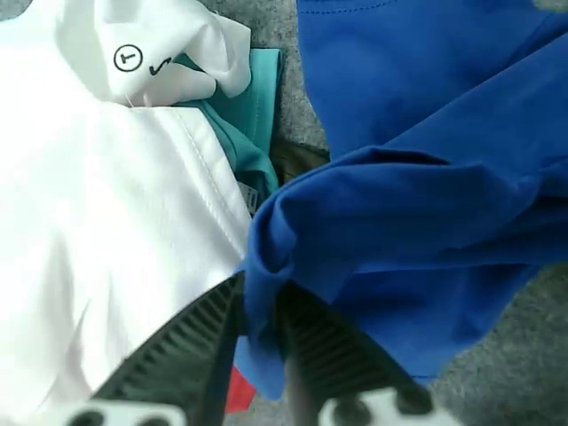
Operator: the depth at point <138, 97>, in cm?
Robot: Maybe 16.0 cm.
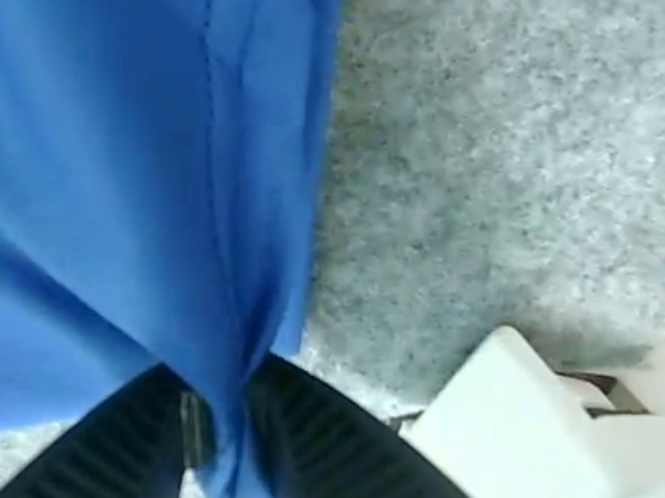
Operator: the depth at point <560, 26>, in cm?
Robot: Maybe 15.6 cm.
